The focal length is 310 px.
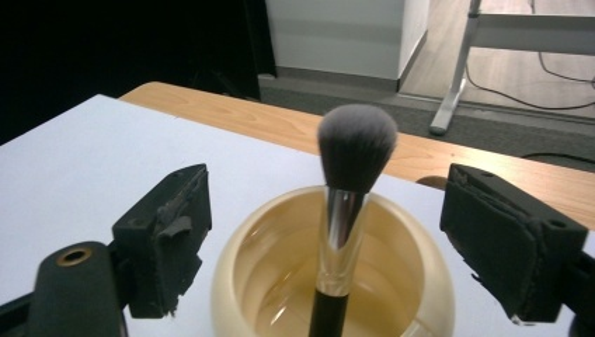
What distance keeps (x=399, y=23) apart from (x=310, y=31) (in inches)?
17.77

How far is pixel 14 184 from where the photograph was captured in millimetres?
350

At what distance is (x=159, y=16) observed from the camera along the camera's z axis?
1.224m

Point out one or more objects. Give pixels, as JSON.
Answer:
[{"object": "cream cup", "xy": [240, 281]}, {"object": "grey-tufted brush", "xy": [350, 204]}]

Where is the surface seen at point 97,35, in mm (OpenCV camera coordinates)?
(-693, -460, 1052)

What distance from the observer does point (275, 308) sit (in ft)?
0.669

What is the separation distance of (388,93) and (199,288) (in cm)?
155.5

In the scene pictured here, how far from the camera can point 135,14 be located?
1.141 metres

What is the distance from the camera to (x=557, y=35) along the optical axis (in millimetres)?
1181

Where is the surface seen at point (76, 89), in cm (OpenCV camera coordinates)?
(-75.7, -27.1, 103.9)

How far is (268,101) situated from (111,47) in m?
0.777

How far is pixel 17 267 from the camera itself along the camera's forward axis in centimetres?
26.5

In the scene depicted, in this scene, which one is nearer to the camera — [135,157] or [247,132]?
[135,157]

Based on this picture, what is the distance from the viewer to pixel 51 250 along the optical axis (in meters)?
0.275

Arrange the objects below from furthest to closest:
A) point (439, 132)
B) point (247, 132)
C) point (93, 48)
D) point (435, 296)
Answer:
1. point (439, 132)
2. point (93, 48)
3. point (247, 132)
4. point (435, 296)

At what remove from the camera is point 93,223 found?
0.964 feet

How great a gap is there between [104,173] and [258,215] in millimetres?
286

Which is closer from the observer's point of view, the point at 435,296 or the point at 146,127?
the point at 435,296
